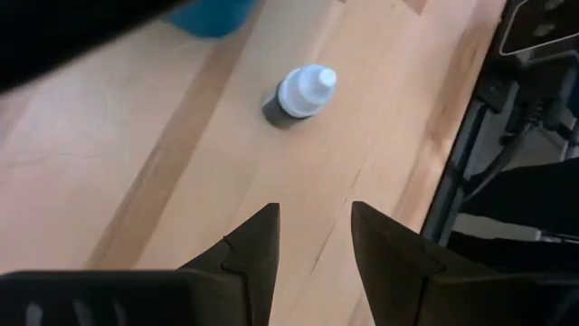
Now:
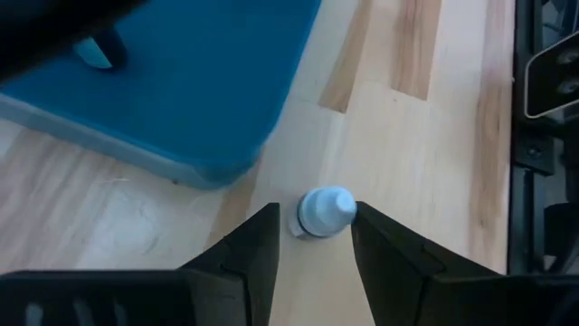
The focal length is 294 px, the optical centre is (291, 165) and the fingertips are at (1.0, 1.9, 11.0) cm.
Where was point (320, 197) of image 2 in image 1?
[305, 72]
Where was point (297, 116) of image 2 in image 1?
out of view
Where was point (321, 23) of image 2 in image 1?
out of view
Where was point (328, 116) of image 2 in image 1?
[328, 1]
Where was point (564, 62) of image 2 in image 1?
[548, 7]
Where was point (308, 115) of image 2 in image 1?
out of view
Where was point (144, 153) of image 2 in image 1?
out of view
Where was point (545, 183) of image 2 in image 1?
[491, 120]
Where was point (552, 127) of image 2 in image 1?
[516, 68]
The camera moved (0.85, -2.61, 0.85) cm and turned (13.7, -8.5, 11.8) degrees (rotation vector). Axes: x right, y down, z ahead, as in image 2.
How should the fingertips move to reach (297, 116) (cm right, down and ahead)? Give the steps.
Same point in image 1: out of view, so can't triangulate
Depth by eye ≈ 15.2 cm
Right of the camera = (x - centre x) × depth / focal length = (297 - 291) × 15.2 / 294 = 0.3 cm
Down from the camera = (y - centre y) × depth / focal length = (116 - 165) × 15.2 / 294 = -2.5 cm
From the fingertips = (right, down, depth) - fingertips = (0.3, -2.5, 15.2) - (1.0, 1.9, 11.0) = (-0.7, -4.4, 4.2) cm
Between the fingers? no
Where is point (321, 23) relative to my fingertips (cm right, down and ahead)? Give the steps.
Same point in image 1: out of view, so can't triangulate
Depth by eye ≈ 17.4 cm
Right of the camera = (x - centre x) × depth / focal length = (321 - 291) × 17.4 / 294 = 1.8 cm
Down from the camera = (y - centre y) × depth / focal length = (23 - 165) × 17.4 / 294 = -8.4 cm
From the fingertips = (right, down, depth) - fingertips = (1.8, -8.4, 17.4) - (1.0, 1.9, 11.0) = (0.8, -10.3, 6.4) cm
Between the fingers? no
